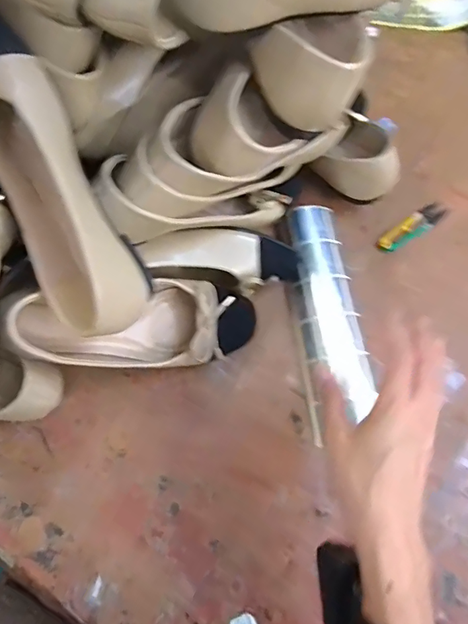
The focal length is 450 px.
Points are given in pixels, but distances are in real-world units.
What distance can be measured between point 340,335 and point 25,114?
0.346m

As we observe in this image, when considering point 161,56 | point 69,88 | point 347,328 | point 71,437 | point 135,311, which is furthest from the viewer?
point 347,328

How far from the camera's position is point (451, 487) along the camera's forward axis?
469 mm

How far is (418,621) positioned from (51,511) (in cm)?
30.3

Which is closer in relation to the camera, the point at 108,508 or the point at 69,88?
the point at 69,88

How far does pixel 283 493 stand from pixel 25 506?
0.239 metres

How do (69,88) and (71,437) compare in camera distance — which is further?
(71,437)

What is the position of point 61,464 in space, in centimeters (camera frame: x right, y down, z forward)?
(-16.6, 14.6, 42.4)

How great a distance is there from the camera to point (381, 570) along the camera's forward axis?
0.287 m

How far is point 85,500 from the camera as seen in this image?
16.47 inches

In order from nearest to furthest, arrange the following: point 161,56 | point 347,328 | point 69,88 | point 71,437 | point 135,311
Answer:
point 69,88
point 135,311
point 161,56
point 71,437
point 347,328

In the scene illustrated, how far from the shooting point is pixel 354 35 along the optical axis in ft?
1.174

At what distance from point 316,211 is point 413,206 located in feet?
0.431

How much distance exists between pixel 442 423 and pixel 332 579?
0.211 metres

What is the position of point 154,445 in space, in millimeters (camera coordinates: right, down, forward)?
(-79, 129, 439)

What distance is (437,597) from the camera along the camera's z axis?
0.434 meters

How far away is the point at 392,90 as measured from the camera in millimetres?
607

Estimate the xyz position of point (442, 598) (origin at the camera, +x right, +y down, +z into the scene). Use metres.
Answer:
(0.183, 0.254, 0.433)

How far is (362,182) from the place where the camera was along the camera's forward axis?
1.576 feet

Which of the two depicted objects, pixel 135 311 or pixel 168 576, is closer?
pixel 135 311

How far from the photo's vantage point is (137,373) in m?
0.457

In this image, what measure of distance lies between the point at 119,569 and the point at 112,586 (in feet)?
0.047

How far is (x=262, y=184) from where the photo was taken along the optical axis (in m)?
0.430
